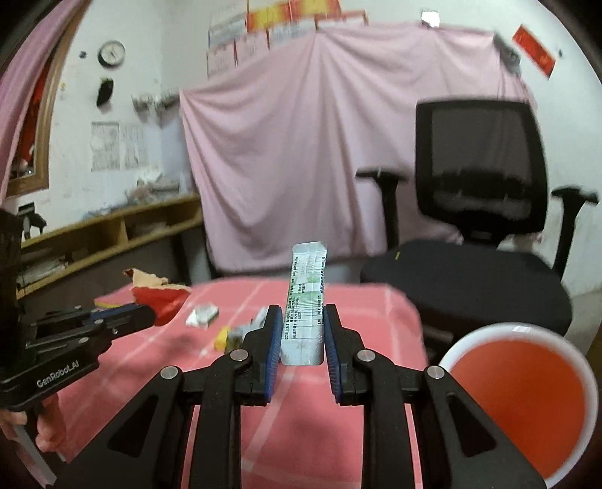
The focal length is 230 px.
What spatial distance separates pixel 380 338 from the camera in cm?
23.0

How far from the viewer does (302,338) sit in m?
0.115

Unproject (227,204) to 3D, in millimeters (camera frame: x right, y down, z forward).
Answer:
(-364, -236, 1125)

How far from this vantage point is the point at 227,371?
69mm

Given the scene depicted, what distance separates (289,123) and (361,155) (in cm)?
36.0

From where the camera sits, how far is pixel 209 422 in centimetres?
4.7

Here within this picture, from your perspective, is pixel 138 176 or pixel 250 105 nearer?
pixel 250 105

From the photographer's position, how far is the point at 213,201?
1142 mm

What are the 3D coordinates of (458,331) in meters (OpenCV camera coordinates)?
(0.264, 0.133, 0.301)

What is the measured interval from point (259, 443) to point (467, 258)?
0.567 meters

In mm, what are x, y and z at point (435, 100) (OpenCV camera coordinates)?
(475, -526, 574)

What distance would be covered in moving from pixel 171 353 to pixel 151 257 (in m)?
1.208

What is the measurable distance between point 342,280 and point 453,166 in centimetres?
73.4

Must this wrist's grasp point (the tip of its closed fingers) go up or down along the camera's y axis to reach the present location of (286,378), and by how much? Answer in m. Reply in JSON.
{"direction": "down", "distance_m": 0.084}

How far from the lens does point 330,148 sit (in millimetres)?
931

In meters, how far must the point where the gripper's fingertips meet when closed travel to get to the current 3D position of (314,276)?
0.025

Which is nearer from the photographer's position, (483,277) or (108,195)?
(483,277)

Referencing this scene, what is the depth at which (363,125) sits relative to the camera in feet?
2.826

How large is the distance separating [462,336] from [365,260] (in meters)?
0.760

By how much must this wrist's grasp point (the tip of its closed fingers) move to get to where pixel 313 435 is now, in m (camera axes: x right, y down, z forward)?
(0.010, 0.100, 0.002)

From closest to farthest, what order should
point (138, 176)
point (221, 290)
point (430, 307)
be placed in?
point (430, 307) < point (221, 290) < point (138, 176)

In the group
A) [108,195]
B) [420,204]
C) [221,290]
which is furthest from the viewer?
[108,195]

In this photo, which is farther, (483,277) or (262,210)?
(262,210)

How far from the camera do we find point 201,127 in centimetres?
105.2

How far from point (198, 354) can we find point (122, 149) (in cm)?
131.6

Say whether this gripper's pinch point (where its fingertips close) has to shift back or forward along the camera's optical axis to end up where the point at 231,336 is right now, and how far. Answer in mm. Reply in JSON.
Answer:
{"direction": "forward", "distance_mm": 86}

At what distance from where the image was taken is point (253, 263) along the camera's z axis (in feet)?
3.937
